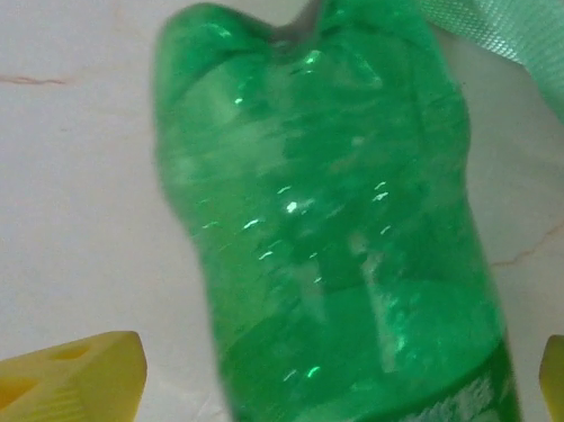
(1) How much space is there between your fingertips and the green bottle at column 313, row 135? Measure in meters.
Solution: 0.048 m
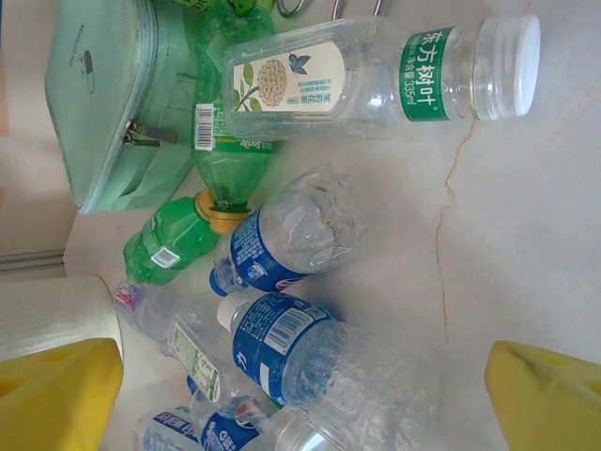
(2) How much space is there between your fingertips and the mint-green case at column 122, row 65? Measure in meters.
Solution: 0.268 m
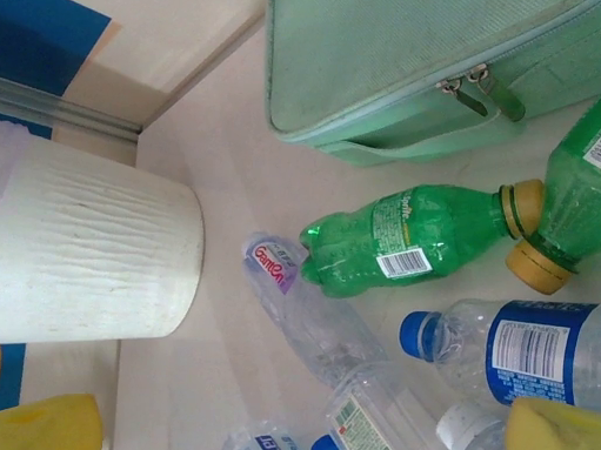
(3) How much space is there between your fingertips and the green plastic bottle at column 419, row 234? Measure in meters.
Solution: 0.194 m
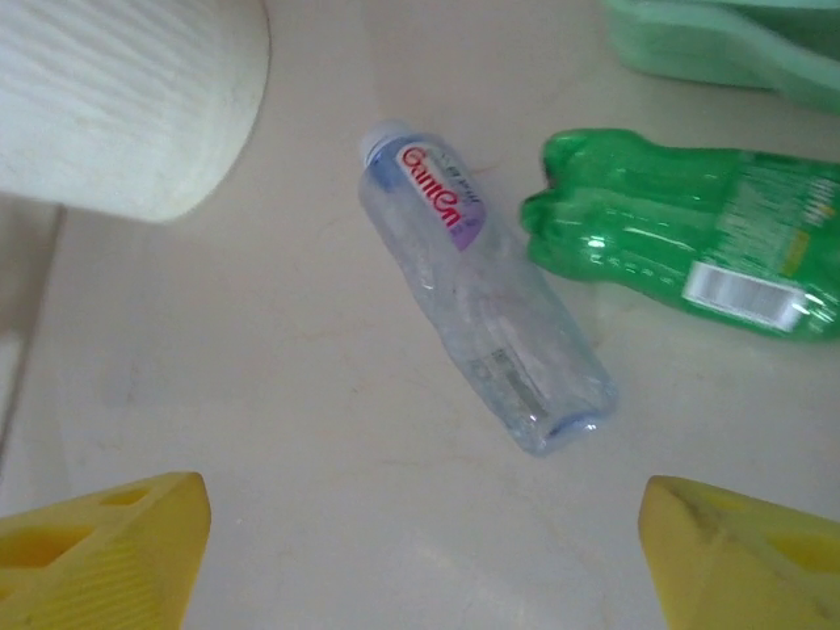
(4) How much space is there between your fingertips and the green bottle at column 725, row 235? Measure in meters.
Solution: 0.131 m
